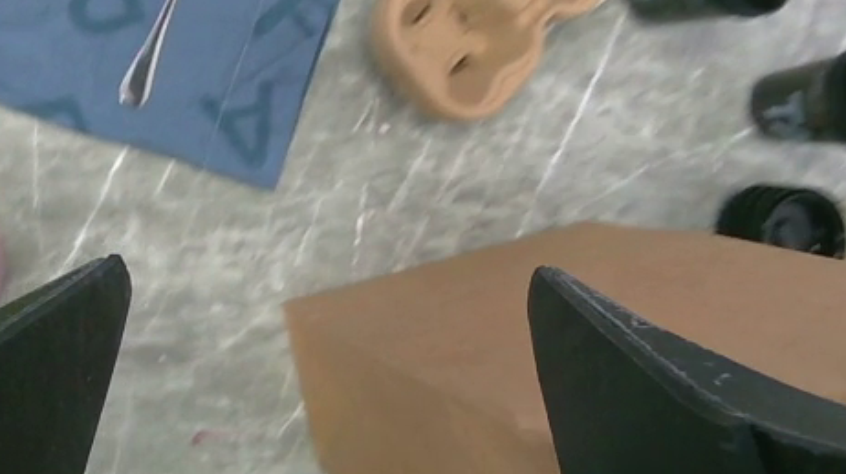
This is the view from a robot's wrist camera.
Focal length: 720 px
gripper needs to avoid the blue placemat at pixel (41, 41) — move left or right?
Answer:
right
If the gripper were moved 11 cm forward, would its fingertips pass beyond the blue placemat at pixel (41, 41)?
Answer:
no
